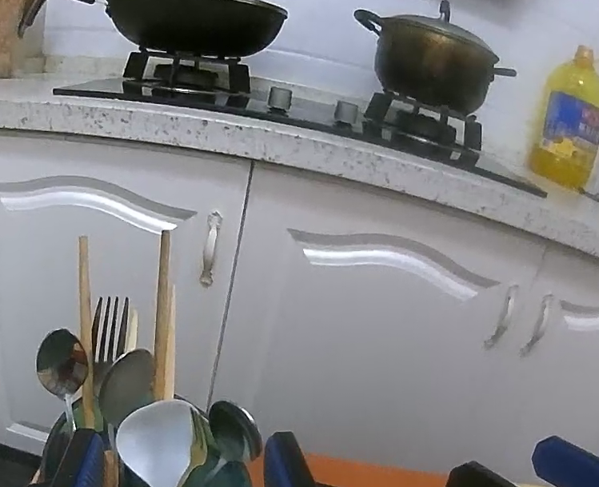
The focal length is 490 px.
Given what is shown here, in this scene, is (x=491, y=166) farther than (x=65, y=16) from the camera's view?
No

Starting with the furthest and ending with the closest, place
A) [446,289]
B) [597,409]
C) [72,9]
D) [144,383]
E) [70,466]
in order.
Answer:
[72,9] → [597,409] → [446,289] → [144,383] → [70,466]

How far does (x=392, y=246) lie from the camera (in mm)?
683

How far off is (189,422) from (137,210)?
440 millimetres

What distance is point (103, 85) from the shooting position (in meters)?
0.74

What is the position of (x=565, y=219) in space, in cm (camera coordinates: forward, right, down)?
(63.9, 38.8, -5.0)

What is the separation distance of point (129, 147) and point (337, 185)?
27.6 cm

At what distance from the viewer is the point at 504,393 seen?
0.77 m

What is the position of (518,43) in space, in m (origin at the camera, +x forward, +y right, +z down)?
(1.108, 0.582, -0.522)

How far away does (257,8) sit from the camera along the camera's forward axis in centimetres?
75.1

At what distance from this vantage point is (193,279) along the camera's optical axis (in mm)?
692

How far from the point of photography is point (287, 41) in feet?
3.67

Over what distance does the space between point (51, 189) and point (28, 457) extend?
0.61 meters

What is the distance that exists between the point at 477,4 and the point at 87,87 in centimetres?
94.5

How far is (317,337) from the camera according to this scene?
28.67 inches

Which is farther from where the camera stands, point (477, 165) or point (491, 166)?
point (491, 166)

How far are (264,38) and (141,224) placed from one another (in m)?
0.42

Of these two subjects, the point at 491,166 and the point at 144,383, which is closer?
the point at 144,383

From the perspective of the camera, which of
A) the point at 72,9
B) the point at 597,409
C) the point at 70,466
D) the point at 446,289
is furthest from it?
the point at 72,9

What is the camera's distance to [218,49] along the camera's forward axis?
2.672ft

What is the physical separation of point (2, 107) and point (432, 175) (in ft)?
1.89

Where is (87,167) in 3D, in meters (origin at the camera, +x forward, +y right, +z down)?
(0.628, -0.284, -0.112)

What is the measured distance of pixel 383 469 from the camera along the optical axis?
1.527ft
